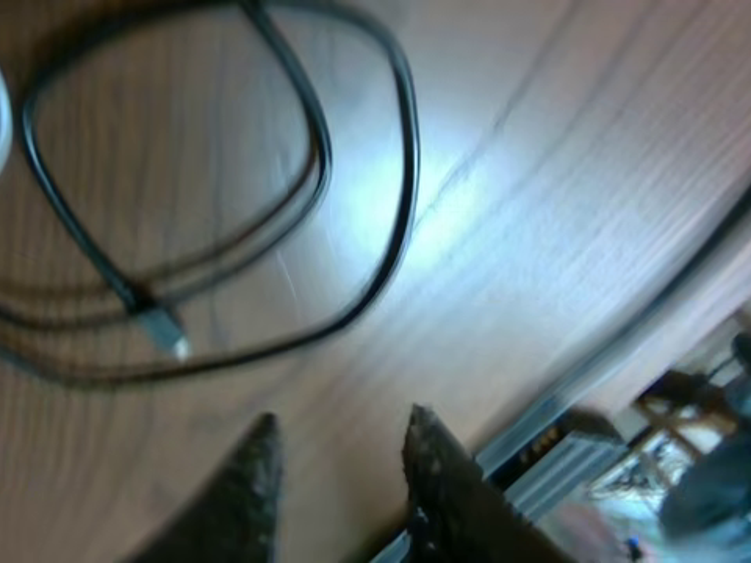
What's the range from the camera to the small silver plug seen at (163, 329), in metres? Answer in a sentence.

The camera is 0.201m from the small silver plug seen at (163, 329).

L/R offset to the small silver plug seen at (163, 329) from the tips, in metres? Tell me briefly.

Should be 0.068m to the left.

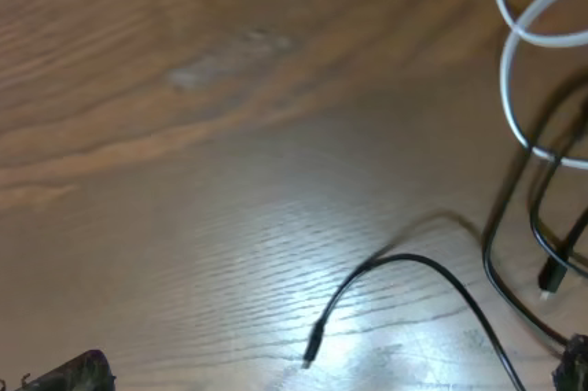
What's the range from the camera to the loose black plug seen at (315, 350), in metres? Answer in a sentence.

The camera is 0.340m from the loose black plug seen at (315, 350).

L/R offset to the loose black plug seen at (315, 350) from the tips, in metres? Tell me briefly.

Should be 0.007m to the left.

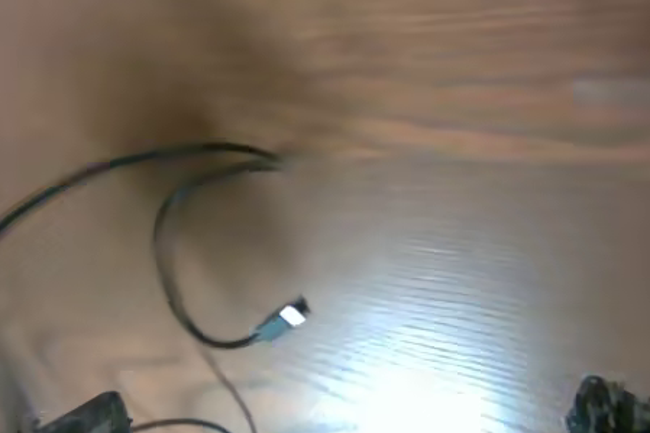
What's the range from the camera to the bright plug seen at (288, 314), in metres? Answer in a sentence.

The camera is 0.354m from the bright plug seen at (288, 314).

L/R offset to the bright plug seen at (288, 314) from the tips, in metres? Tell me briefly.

Should be 0.038m to the left.

